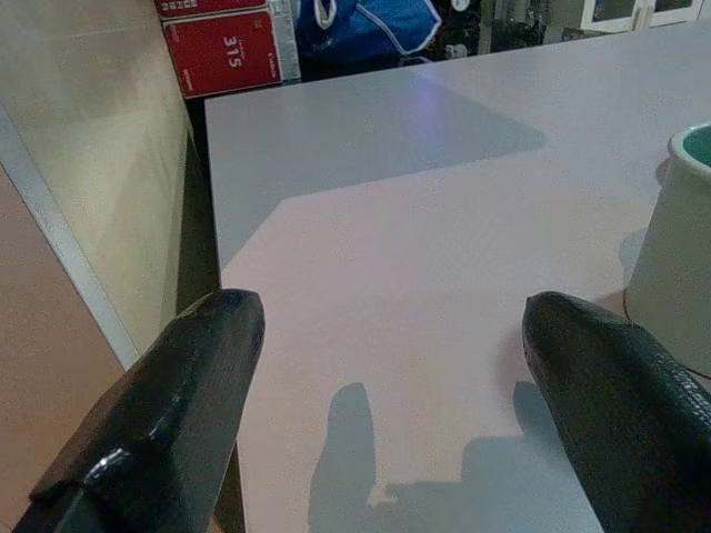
Between the spot at x=250, y=133 and the spot at x=163, y=63, what's closest to the camera?
the spot at x=250, y=133

Less than 40 inches between the lens and the spot at x=270, y=152? Return a boolean.
true

I want to know how far the spot at x=270, y=152 is from the spot at x=507, y=225. Use inches.
10.3 inches

What's the camera depth reading for the spot at x=470, y=472, in inches?
6.6 inches

